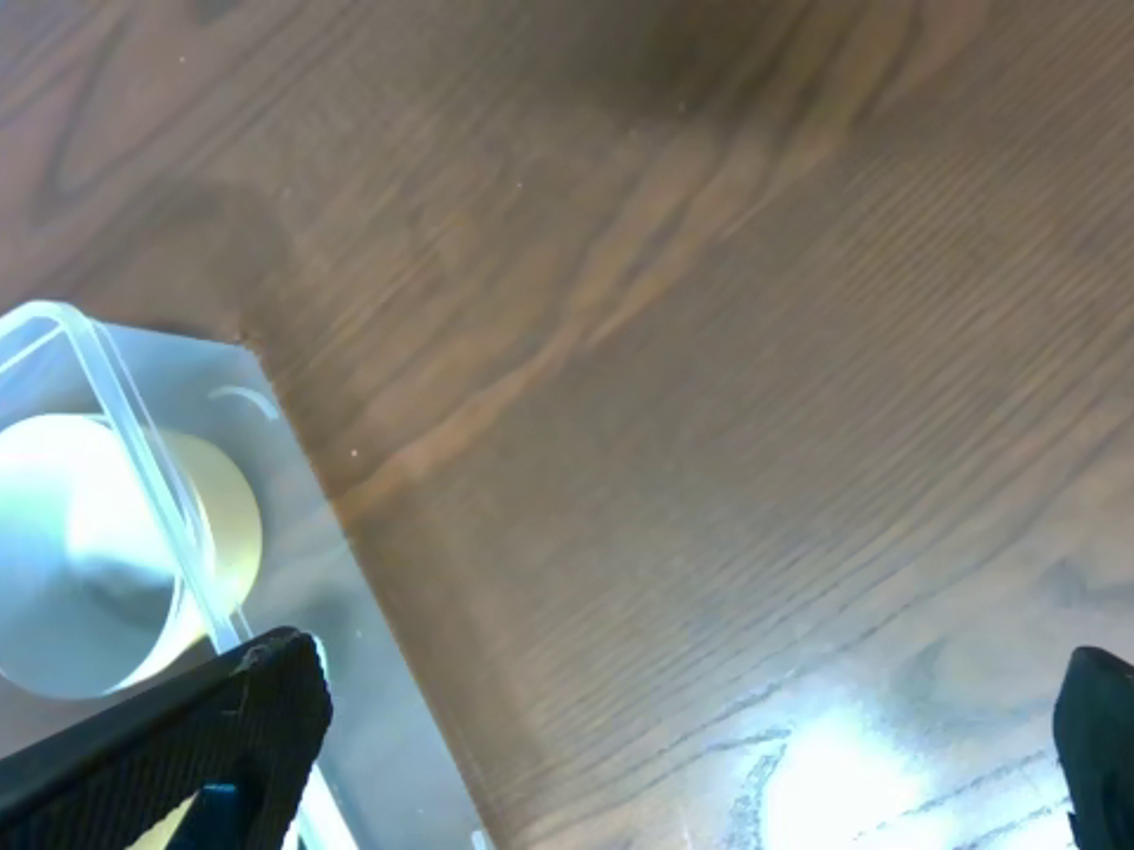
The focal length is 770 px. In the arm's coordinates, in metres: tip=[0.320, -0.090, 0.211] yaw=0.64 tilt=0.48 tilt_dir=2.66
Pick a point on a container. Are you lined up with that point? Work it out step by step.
Container: at (383, 688)
Spot straight below the gripper: (804, 505)
Offset right in the image ≈ -0.196 m
Offset up in the image ≈ -0.092 m
Image right, in the arm's axes = (cos(yaw), sin(yaw)) = (cos(0.64), sin(0.64)) = (0.802, 0.597)
Image up, in the arm's axes = (-sin(yaw), cos(yaw)) = (-0.597, 0.802)
Move = offset right × image right + offset up × image up = -0.196 × (0.802, 0.597) + (-0.092) × (-0.597, 0.802) = (-0.102, -0.191) m
Target = tip + move = (0.320, -0.090) + (-0.102, -0.191) = (0.218, -0.281) m
Distance to move = √((-0.102)² + (-0.191)²) = 0.217 m
Lined up (within 0.02 m)? 0.217 ≥ 0.02, so no
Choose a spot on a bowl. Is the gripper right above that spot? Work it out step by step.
Bowl: at (62, 556)
Spot straight below the gripper: (804, 505)
Offset right in the image ≈ -0.347 m
Offset up in the image ≈ -0.031 m
Image right, in the arm's axes = (cos(yaw), sin(yaw)) = (cos(0.64), sin(0.64)) = (0.802, 0.597)
Image up, in the arm's axes = (-sin(yaw), cos(yaw)) = (-0.597, 0.802)
Move = offset right × image right + offset up × image up = -0.347 × (0.802, 0.597) + (-0.031) × (-0.597, 0.802) = (-0.260, -0.232) m
Target = tip + move = (0.320, -0.090) + (-0.260, -0.232) = (0.060, -0.322) m
Distance to move = √((-0.260)² + (-0.232)²) = 0.348 m
Lined up (within 0.02 m)? 0.348 ≥ 0.02, so no
